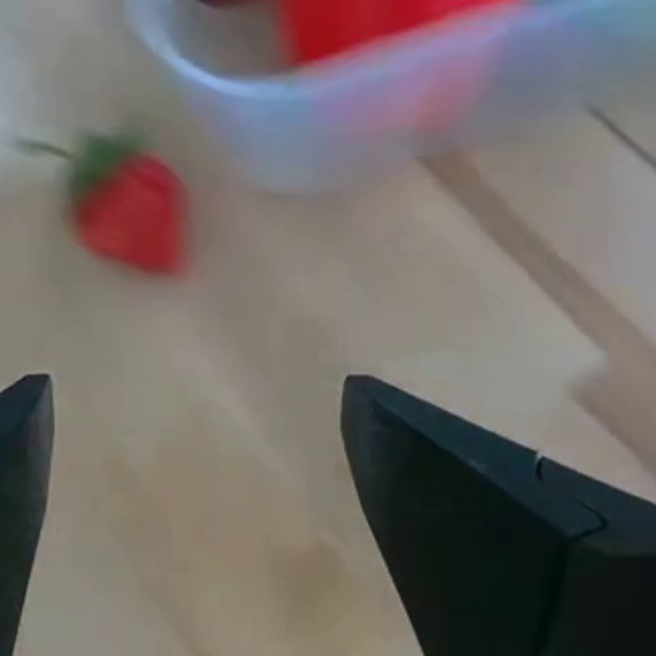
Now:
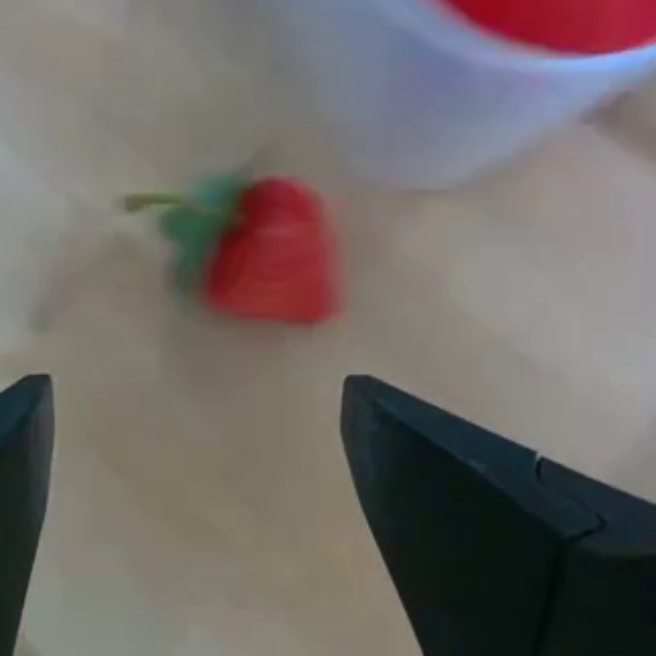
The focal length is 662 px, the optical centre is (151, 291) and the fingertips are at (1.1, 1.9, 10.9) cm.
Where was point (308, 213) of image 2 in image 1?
[163, 181]
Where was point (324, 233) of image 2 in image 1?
[176, 199]
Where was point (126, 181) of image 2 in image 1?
[23, 121]
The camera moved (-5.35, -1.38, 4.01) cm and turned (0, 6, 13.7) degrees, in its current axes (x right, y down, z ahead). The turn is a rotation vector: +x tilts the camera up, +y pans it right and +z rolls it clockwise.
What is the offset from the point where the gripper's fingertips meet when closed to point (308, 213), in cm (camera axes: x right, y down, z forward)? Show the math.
In image 1: (163, 181)
Lens distortion: small
Without the rotation = (163, 181) rotated by (0, -6, -13.7) degrees = (68, 189)
Disparity in x = 68 - 308 = -240 px
Pixels from centre = 68 - 151 = -83 px
Depth = (focal length * move right - pixels from centre * move ahead) / disparity = (662 * (-5.35) - (-83) * 4.01) / (-240) = (-3541.7 - (-332.83)) / (-240) = -3208.87 / (-240) = 13.4 cm
Right of the camera = (x - centre x) * depth / focal length = (308 - 151) * 13.4 / 662 = 3.2 cm
Down from the camera = (y - centre y) * depth / focal length = (213 - 291) * 13.4 / 662 = -1.6 cm
From the fingertips = (right, down, depth) - fingertips = (3.2, -1.6, 13.4) - (1.1, 1.9, 10.9) = (2.1, -3.5, 2.5) cm
If I closed now, would that point be between the fingertips? no
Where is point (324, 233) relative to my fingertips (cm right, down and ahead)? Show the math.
In image 1: (176, 199)
Lens distortion: small
Without the rotation = (176, 199) rotated by (0, -6, -13.7) degrees = (85, 204)
Disparity in x = 85 - 324 = -239 px
Pixels from centre = 85 - 151 = -66 px
Depth = (focal length * move right - pixels from centre * move ahead) / disparity = (662 * (-5.35) - (-66) * 4.01) / (-239) = (-3541.7 - (-264.66)) / (-239) = -3277.04 / (-239) = 13.7 cm
Right of the camera = (x - centre x) * depth / focal length = (324 - 151) * 13.7 / 662 = 3.6 cm
Down from the camera = (y - centre y) * depth / focal length = (233 - 291) * 13.7 / 662 = -1.2 cm
From the fingertips = (right, down, depth) - fingertips = (3.6, -1.2, 13.7) - (1.1, 1.9, 10.9) = (2.5, -3.1, 2.8) cm
If I closed now, would that point be between the fingertips? no
